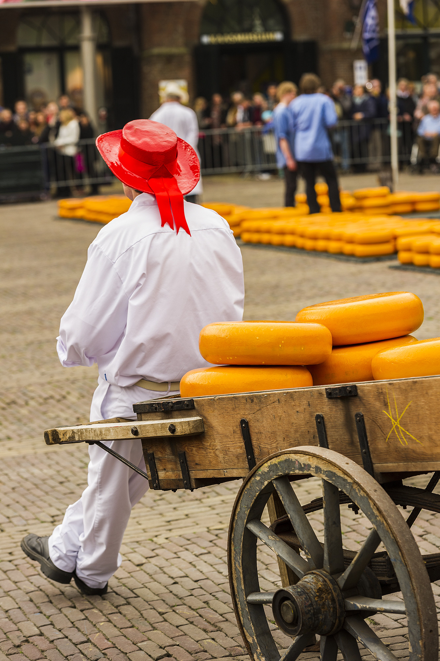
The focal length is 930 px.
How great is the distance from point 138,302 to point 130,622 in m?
1.30

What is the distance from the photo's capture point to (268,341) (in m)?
2.86

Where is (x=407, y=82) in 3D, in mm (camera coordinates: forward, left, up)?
(25219, -5083, 6716)

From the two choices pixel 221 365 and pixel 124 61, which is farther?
pixel 124 61

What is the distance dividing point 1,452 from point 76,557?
2182mm

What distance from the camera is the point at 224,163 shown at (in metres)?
24.4

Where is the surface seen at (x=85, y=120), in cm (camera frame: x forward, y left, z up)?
(2236, 323, 503)

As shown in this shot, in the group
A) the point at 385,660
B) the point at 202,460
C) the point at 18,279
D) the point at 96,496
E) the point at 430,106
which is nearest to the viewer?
the point at 385,660

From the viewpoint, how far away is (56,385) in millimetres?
7398

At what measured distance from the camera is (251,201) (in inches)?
755

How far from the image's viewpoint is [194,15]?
27812mm

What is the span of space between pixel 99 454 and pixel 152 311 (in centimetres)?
64

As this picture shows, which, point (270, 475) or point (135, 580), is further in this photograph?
point (135, 580)

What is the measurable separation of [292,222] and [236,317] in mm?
10109

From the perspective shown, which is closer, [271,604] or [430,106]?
[271,604]

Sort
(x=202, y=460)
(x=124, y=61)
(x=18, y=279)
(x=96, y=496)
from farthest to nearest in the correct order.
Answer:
1. (x=124, y=61)
2. (x=18, y=279)
3. (x=96, y=496)
4. (x=202, y=460)

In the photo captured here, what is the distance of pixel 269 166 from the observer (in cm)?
2430

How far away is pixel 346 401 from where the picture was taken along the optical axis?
259 centimetres

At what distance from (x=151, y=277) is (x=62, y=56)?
1044 inches

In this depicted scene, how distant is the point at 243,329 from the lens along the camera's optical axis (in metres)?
2.91

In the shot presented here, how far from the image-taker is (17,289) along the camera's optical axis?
38.3 ft

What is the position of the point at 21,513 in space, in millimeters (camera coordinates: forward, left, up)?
(4898, 1043, -962)

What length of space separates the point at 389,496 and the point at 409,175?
68.6 ft
